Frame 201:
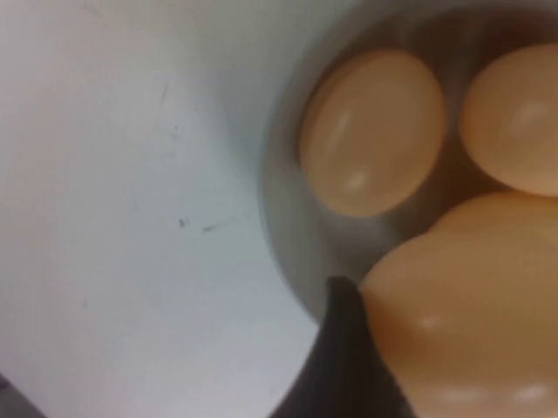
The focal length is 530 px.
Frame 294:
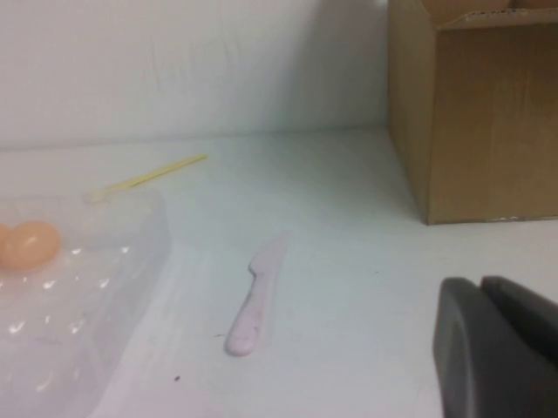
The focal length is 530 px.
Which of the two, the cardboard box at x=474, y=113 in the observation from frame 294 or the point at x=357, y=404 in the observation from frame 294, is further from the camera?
The cardboard box at x=474, y=113 in the observation from frame 294
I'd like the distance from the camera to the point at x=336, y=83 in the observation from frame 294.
69.8 centimetres
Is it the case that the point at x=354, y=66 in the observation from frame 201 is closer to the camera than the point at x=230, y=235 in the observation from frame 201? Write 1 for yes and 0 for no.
1
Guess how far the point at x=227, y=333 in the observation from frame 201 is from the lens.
23.5 centimetres
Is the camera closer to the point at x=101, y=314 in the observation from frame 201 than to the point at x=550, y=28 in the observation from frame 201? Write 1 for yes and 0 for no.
0
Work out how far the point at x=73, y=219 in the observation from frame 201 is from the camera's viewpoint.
23.7 centimetres
